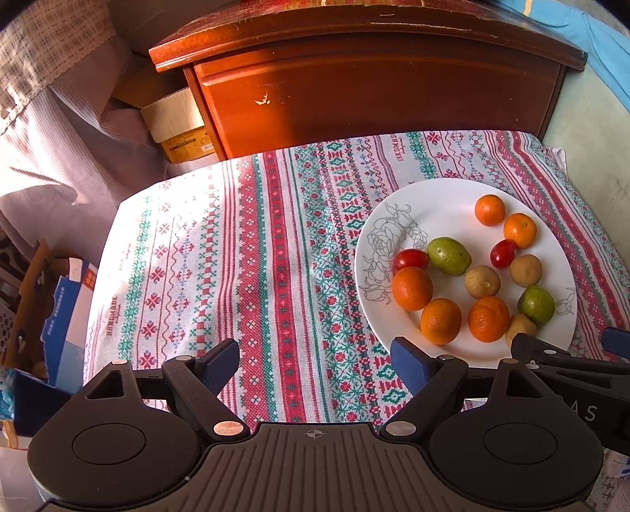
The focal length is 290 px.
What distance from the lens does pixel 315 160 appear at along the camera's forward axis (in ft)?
0.971

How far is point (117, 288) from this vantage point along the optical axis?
0.819ft

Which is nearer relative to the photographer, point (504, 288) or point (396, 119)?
point (504, 288)

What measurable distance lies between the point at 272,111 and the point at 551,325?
0.334 m

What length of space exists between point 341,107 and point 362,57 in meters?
0.064

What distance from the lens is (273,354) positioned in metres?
0.209

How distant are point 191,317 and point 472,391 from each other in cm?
21.2

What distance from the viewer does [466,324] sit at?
19.7 centimetres

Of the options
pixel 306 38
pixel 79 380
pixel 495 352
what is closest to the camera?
pixel 495 352

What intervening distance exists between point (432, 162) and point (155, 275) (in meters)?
0.306

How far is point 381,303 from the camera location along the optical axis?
0.674 ft

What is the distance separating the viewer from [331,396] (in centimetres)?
18.9

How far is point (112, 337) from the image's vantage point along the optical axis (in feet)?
0.732

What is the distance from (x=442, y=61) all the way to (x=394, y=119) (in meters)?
0.092

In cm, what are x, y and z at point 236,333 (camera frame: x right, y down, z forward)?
(-6.2, 4.7, 21.9)

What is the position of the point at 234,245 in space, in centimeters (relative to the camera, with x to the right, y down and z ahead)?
(-7.5, -2.5, 26.2)

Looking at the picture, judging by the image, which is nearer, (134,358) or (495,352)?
(495,352)

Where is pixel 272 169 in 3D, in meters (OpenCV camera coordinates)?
(-0.046, -0.109, 0.295)

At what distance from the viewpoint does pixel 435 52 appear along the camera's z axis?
8.48 inches

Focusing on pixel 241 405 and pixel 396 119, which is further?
pixel 396 119

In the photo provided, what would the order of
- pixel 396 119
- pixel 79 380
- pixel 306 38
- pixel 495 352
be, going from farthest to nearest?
pixel 79 380 > pixel 396 119 > pixel 306 38 > pixel 495 352

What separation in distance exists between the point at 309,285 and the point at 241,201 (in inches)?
4.78

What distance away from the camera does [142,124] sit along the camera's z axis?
1.235 ft
